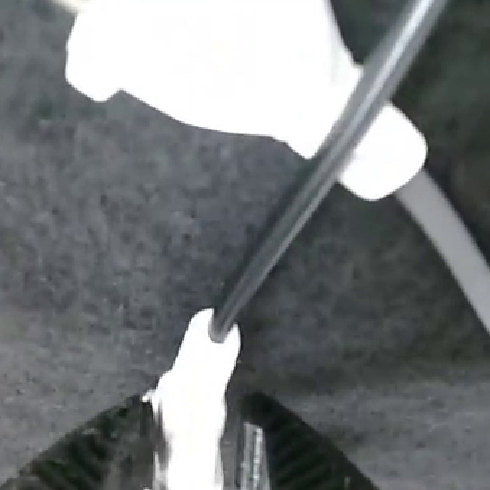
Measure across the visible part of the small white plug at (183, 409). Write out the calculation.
True size ≈ 1.5 cm
Edge pixels: (151, 405), (226, 415)
Apparent size = √((226 − 151)² + (415 − 405)²) = 76 px
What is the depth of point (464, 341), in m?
0.113
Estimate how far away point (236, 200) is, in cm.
9.3
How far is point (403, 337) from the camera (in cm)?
11.3
